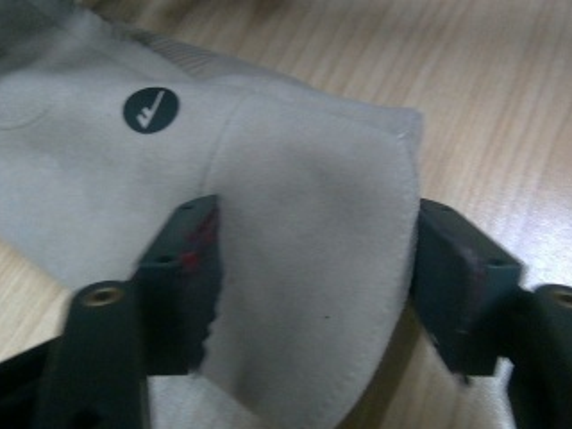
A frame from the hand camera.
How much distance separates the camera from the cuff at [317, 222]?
~91 mm
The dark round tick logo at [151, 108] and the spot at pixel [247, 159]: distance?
~31 mm
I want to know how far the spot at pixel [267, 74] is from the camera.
~135 mm
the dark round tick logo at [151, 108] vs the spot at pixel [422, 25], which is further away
the spot at pixel [422, 25]
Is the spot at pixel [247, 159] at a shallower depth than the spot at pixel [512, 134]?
yes
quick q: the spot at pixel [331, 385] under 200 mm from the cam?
yes
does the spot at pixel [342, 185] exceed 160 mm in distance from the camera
no
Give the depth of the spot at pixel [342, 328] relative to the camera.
~87 mm
